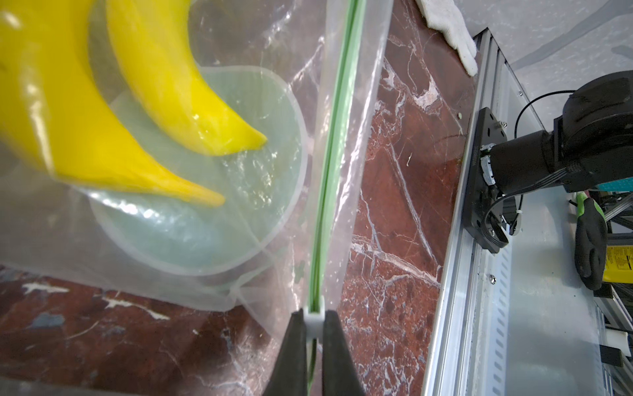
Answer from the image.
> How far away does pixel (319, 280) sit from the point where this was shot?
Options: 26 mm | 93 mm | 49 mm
93 mm
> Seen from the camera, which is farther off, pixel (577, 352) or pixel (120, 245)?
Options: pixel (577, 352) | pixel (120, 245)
pixel (577, 352)
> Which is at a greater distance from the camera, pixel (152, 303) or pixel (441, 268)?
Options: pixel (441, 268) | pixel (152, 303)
pixel (441, 268)
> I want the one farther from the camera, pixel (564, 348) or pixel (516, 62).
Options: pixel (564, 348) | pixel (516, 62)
pixel (516, 62)
